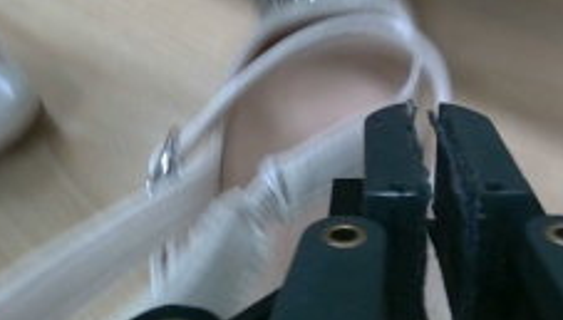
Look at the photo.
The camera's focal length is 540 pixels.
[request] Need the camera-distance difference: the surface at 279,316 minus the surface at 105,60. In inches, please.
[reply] About -8.3 inches
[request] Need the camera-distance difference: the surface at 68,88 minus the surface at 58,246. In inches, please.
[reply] About 2.0 inches
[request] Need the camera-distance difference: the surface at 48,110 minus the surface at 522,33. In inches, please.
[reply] About 1.5 inches
